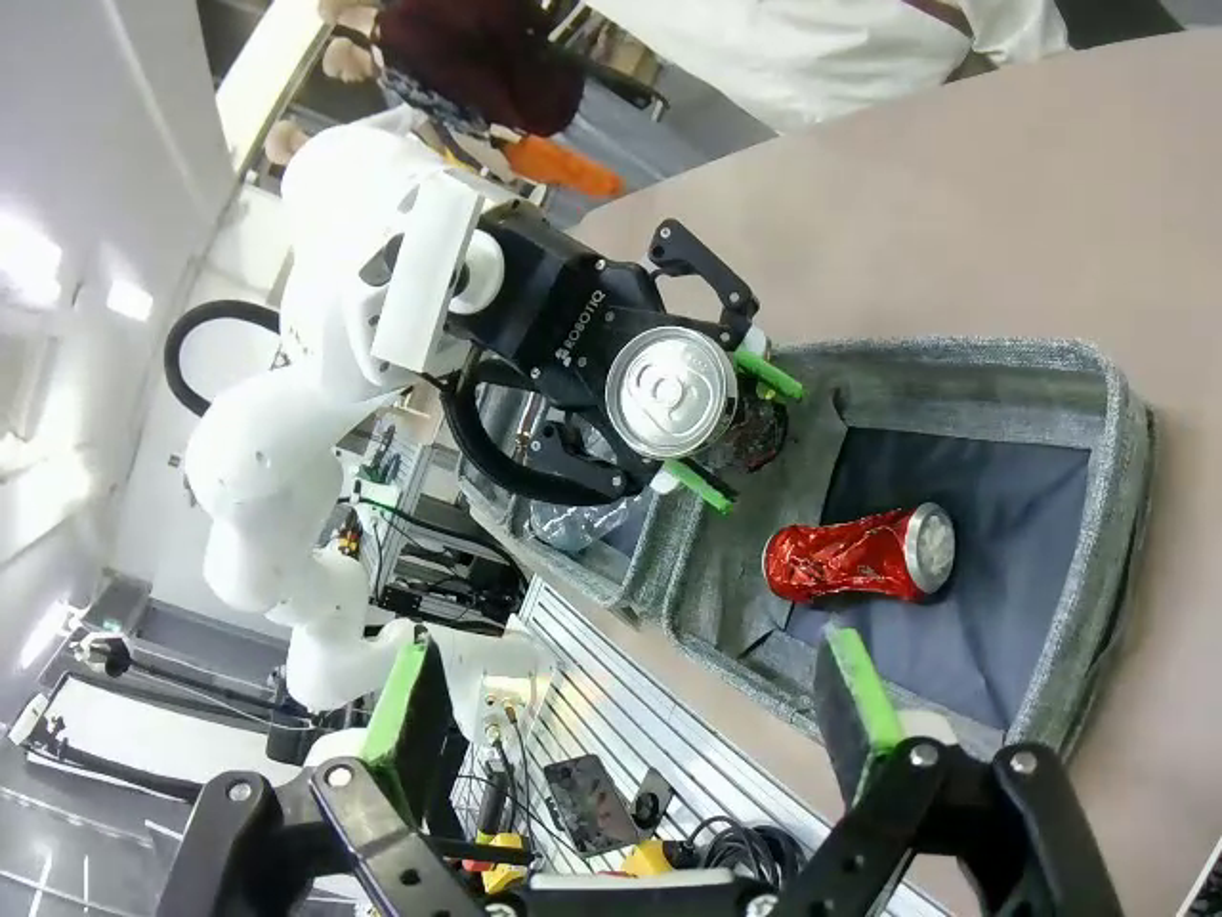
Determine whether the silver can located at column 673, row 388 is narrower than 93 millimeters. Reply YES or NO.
YES.
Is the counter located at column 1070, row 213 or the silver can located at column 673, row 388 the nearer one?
The silver can.
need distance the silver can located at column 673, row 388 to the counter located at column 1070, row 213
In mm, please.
327 millimeters.
